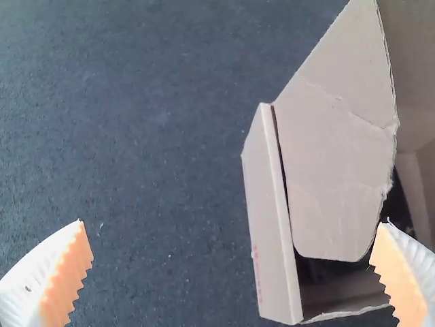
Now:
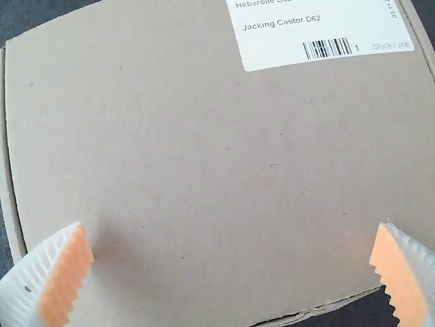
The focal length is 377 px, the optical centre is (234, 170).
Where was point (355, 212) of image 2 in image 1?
out of view
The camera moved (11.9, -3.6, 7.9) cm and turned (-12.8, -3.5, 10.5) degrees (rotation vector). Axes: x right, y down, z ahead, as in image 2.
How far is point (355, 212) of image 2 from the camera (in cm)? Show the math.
Match in image 1: out of view, so can't triangulate
Estimated depth ≈ 13.6 cm
